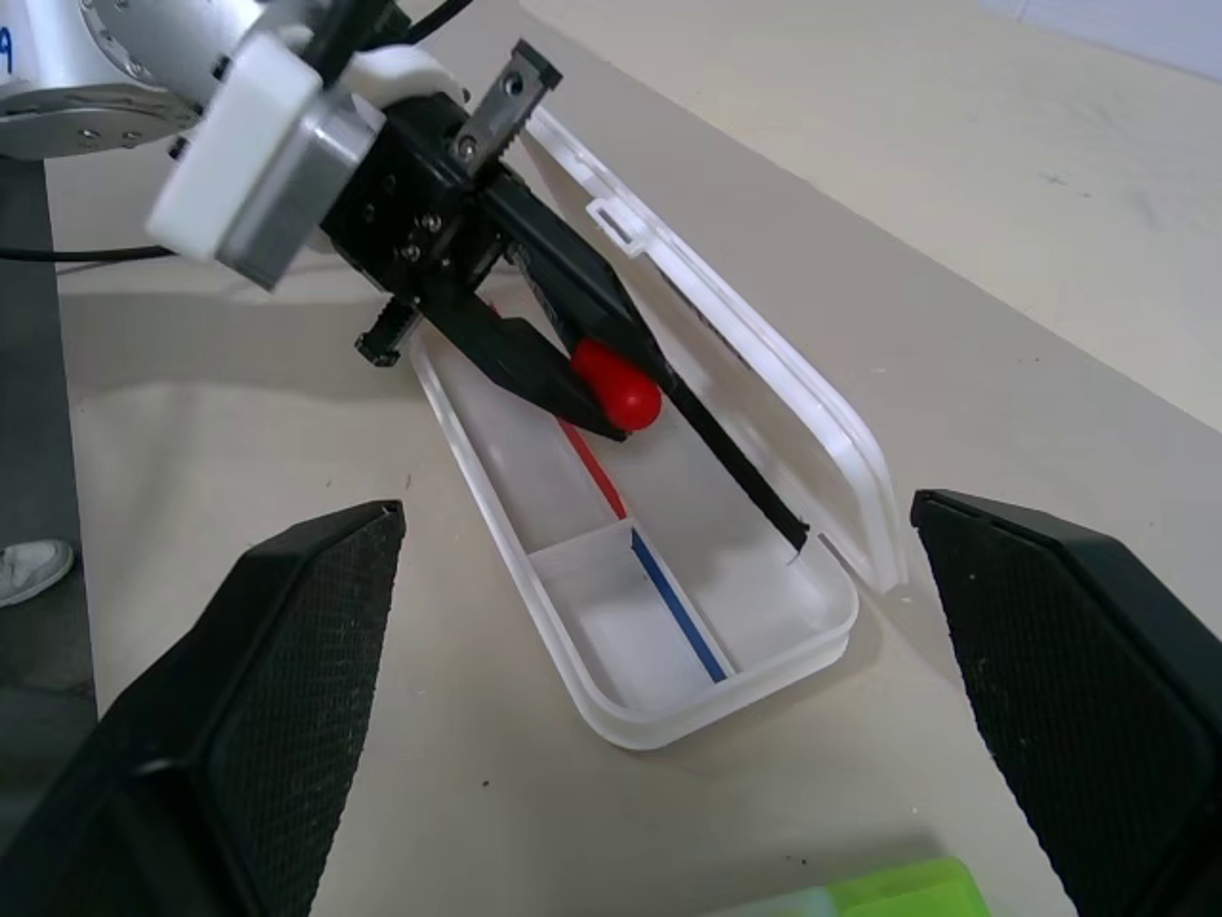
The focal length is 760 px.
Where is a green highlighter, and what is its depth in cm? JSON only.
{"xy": [923, 889], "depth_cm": 16.0}
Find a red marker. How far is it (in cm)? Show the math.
Location: (631, 400)
Edges: (576, 345), (652, 421)
Apparent size = sqrt((652 - 576)**2 + (421 - 345)**2) = 107 px
Real size ~ 3.2 cm
Distance = focal length * real size / apparent size = 760 * 3.2 / 107 = 22.7 cm
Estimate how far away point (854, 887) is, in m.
0.164
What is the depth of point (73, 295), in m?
0.323
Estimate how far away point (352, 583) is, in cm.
8.4
